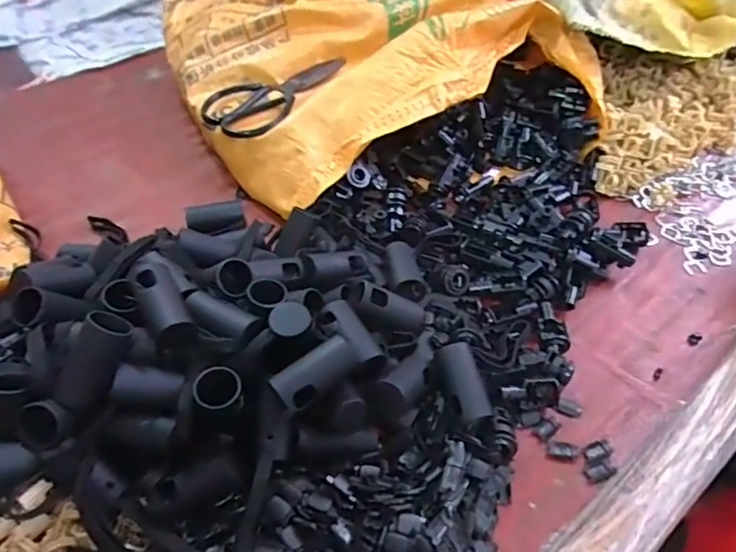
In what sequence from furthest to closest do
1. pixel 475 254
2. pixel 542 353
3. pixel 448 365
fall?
pixel 475 254
pixel 542 353
pixel 448 365

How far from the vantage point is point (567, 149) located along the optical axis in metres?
0.665

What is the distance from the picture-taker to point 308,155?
0.583 m

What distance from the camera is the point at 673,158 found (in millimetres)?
656

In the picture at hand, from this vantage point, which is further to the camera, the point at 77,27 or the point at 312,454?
the point at 77,27

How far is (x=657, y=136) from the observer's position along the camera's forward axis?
65.9cm

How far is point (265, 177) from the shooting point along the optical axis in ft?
1.985

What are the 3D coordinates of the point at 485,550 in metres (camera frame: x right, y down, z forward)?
(0.083, 0.194, 0.374)

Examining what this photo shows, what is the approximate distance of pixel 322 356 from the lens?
37.4cm

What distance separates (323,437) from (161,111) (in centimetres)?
57.3

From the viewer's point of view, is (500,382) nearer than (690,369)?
Yes

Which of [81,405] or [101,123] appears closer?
[81,405]

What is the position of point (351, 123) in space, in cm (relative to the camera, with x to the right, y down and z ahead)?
(-1.8, -17.0, 59.5)

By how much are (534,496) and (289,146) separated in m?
0.424

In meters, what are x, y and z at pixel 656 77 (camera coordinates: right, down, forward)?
(0.391, -0.269, 0.731)

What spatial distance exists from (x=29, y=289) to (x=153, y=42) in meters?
0.631

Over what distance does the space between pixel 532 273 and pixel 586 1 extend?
1.286ft

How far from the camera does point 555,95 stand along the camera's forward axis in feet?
2.244

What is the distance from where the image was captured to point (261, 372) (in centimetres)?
38.7

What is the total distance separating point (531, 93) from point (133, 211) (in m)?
0.523

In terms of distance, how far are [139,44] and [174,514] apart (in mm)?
784

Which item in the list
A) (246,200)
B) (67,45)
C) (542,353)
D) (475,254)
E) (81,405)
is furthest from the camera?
(67,45)

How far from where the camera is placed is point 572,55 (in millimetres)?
675
